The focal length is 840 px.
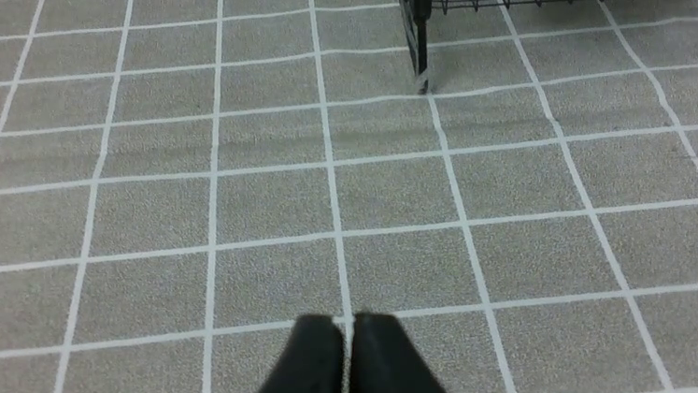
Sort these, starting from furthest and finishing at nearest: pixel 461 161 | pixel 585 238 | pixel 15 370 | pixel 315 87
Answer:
pixel 315 87, pixel 461 161, pixel 585 238, pixel 15 370

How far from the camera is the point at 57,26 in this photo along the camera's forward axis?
0.434 m

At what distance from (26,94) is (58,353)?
0.157 meters

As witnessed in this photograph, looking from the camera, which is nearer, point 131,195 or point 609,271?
point 609,271

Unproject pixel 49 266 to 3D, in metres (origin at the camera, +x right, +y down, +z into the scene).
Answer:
(-0.111, 0.026, 0.313)

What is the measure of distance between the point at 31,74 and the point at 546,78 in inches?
9.59

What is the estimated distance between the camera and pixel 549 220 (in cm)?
31.9

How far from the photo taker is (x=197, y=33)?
0.423 m

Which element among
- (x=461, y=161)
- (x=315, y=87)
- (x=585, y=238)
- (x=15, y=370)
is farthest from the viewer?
(x=315, y=87)

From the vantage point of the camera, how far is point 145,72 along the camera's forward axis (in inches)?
15.78

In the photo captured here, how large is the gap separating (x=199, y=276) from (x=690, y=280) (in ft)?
0.566

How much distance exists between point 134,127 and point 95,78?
1.83 inches

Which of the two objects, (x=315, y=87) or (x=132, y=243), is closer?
(x=132, y=243)

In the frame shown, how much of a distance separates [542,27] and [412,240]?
15.6cm

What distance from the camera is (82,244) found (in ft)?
1.050

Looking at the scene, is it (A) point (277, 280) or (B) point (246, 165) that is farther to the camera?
(B) point (246, 165)

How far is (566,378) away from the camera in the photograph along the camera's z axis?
0.887ft

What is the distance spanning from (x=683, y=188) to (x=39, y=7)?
0.333m

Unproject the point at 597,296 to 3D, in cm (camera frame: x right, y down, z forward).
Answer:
(8.5, 3.4, 29.3)

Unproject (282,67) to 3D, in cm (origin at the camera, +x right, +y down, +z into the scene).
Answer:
(-3.2, -6.1, 39.8)

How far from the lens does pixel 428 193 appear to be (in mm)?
333

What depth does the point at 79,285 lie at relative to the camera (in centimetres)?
30.5

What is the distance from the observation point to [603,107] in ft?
1.204
